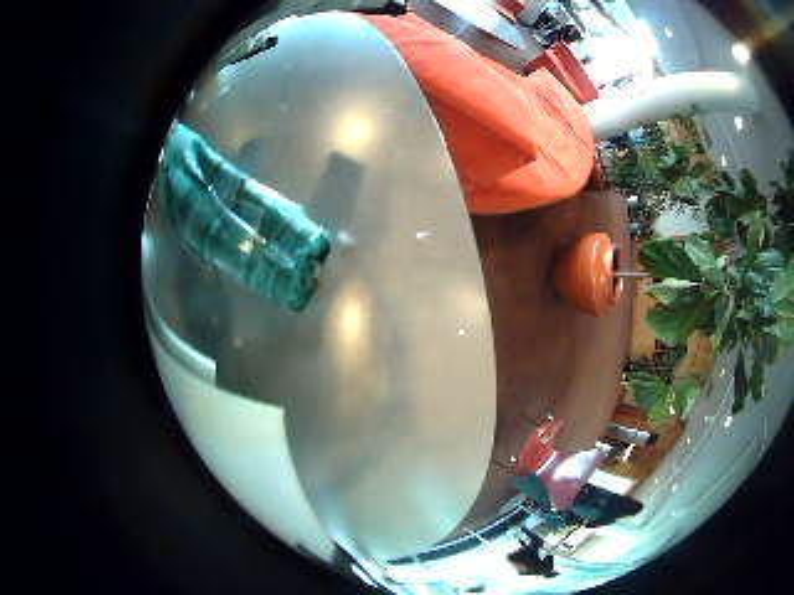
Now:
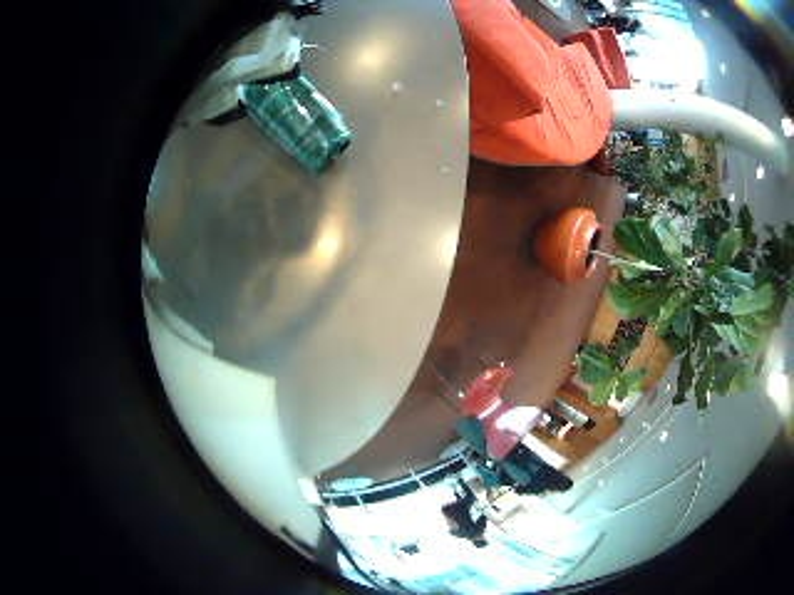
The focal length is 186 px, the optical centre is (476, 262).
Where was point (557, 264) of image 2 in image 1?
[583, 297]
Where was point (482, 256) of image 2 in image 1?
[505, 311]
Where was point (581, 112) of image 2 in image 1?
[566, 140]
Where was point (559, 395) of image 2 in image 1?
[614, 420]
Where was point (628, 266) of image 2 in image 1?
[664, 289]
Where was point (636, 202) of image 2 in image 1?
[637, 203]
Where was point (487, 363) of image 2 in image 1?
[534, 418]
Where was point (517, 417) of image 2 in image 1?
[576, 464]
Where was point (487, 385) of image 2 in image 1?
[540, 441]
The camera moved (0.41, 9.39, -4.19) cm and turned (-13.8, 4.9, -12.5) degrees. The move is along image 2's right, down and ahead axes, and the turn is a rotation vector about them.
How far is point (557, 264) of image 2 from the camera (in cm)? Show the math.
In image 1: (583, 297)
Lens distortion: too large to triangulate
Depth ≈ 137.8 cm
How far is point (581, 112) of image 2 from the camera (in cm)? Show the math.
In image 1: (566, 140)
Lens distortion: too large to triangulate
Depth ≈ 94.5 cm
